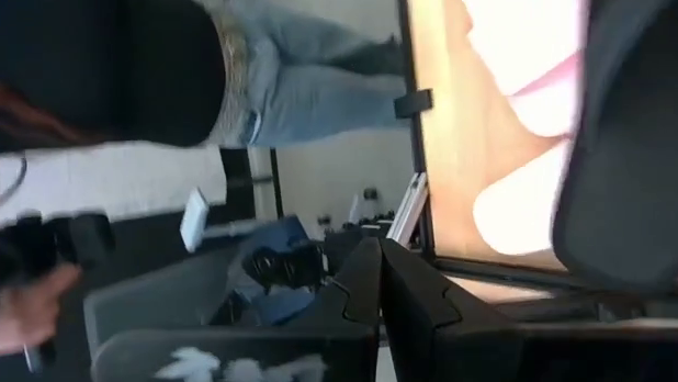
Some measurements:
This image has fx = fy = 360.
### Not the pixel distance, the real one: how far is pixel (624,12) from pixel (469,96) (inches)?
8 inches.

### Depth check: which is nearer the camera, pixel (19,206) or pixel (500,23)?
Pixel (500,23).

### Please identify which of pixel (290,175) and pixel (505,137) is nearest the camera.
Pixel (505,137).

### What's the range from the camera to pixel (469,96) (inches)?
16 inches.

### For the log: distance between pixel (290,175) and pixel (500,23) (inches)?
77 inches.

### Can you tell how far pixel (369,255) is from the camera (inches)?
4 inches.

